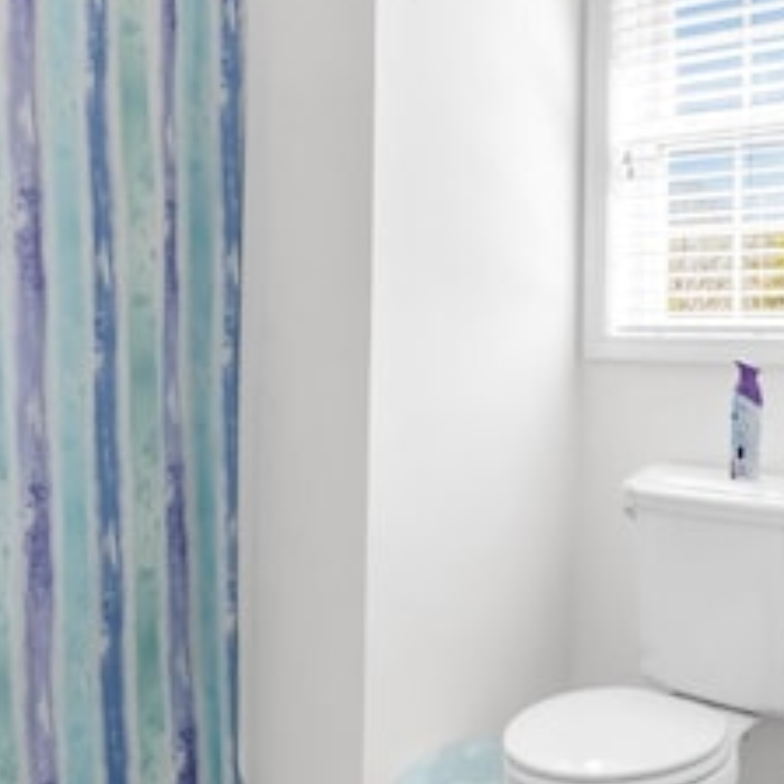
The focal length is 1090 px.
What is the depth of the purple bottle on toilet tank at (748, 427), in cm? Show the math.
Opposite edges: (750, 362), (743, 479)
Actual size ≈ 24.1 cm
Size in the image = √((750 - 743)² + (479 - 362)²) = 117 px
Distance from the camera = focal length · actual size / size in the image = 1090 · 24.1 / 117 = 224.5 cm
